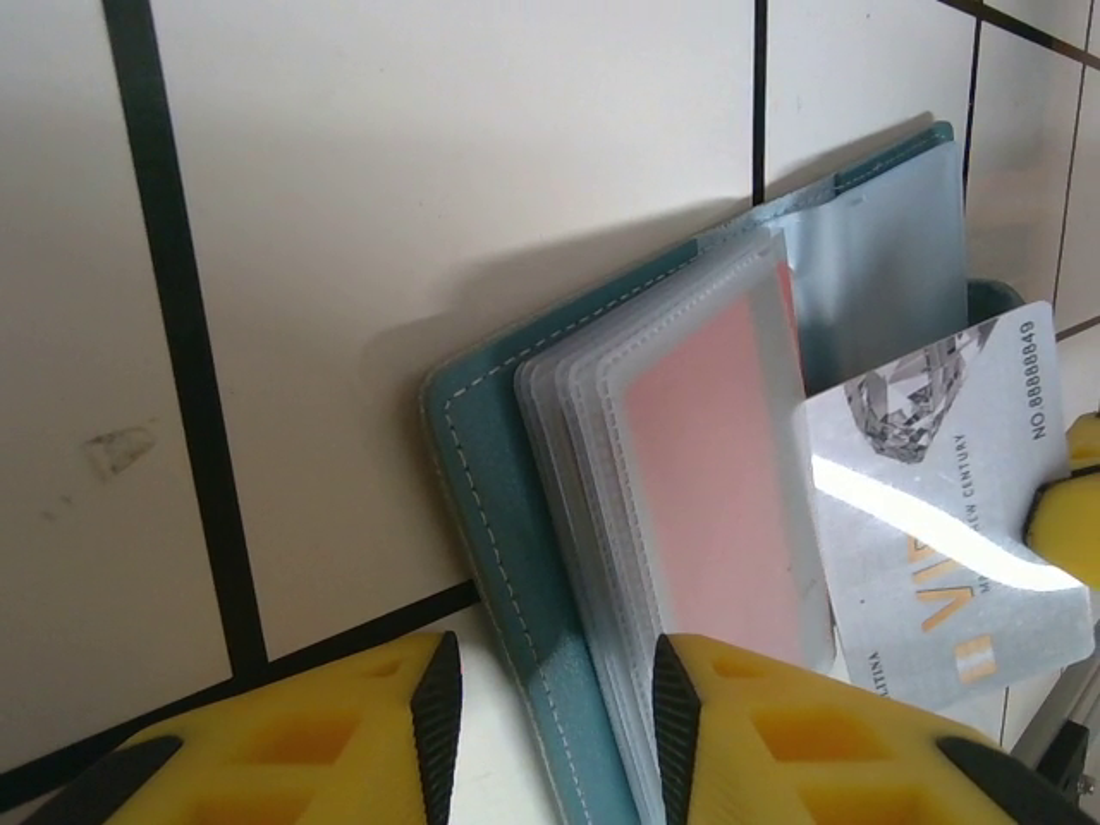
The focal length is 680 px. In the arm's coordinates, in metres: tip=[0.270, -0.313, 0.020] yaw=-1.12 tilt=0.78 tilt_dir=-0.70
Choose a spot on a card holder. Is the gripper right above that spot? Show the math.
Card holder: at (490, 516)
Where the gripper would land: (548, 658)
Gap right in the image ≈ -0.009 m
Gap up in the image ≈ 0.023 m
Image right, in the arm's axes = (cos(yaw), sin(yaw)) = (cos(-1.12), sin(-1.12)) = (0.436, -0.900)
Image up, in the arm's axes = (-sin(yaw), cos(yaw)) = (0.900, 0.436)
Move = gap right × image right + gap up × image up = -0.009 × (0.436, -0.900) + 0.023 × (0.900, 0.436) = (0.017, 0.018) m
Goal = tip + move = (0.270, -0.313) + (0.017, 0.018) = (0.287, -0.295) m
Distance to move = √(0.017² + 0.018²) = 0.025 m
Lined up (within 0.02 m)? 0.025 ≥ 0.02, so no
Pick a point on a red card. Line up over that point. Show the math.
Red card: at (714, 483)
Where the gripper would land: (548, 658)
Gap right in the image ≈ 0.026 m
Gap up in the image ≈ 0.023 m
Image right, in the arm's axes = (cos(yaw), sin(yaw)) = (cos(-1.12), sin(-1.12)) = (0.436, -0.900)
Image up, in the arm's axes = (-sin(yaw), cos(yaw)) = (0.900, 0.436)
Move = gap right × image right + gap up × image up = 0.026 × (0.436, -0.900) + 0.023 × (0.900, 0.436) = (0.032, -0.013) m
Goal = tip + move = (0.270, -0.313) + (0.032, -0.013) = (0.302, -0.326) m
Distance to move = √(0.032² + (-0.013)²) = 0.035 m
Lined up before moving (within 0.02 m)? 0.035 ≥ 0.02, so no
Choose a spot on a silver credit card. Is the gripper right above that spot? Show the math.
Silver credit card: at (937, 516)
Where the gripper would land: (548, 658)
Gap right in the image ≈ 0.087 m
Gap up in the image ≈ 0.007 m
Image right, in the arm's axes = (cos(yaw), sin(yaw)) = (cos(-1.12), sin(-1.12)) = (0.436, -0.900)
Image up, in the arm's axes = (-sin(yaw), cos(yaw)) = (0.900, 0.436)
Move = gap right × image right + gap up × image up = 0.087 × (0.436, -0.900) + 0.007 × (0.900, 0.436) = (0.044, -0.075) m
Goal = tip + move = (0.270, -0.313) + (0.044, -0.075) = (0.314, -0.388) m
Distance to move = √(0.044² + (-0.075)²) = 0.087 m
Lined up (within 0.02 m)? 0.087 ≥ 0.02, so no
